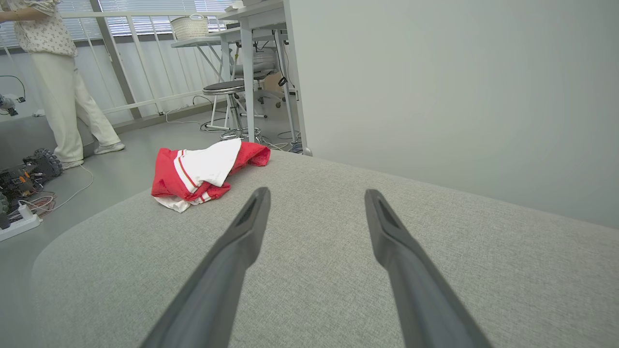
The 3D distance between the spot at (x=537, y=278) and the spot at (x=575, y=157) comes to 34.2 centimetres.
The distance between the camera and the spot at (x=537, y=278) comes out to 21.4 centimetres.
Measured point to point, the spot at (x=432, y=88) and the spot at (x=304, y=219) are 42.2 centimetres apart.
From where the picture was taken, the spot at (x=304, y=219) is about 32.8 centimetres away.
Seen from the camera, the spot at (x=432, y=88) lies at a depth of 51.9 centimetres.
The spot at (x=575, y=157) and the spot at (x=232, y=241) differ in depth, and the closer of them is the spot at (x=232, y=241).
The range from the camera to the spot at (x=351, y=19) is 57.8 centimetres.
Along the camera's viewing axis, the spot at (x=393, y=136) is 63.5 centimetres out.
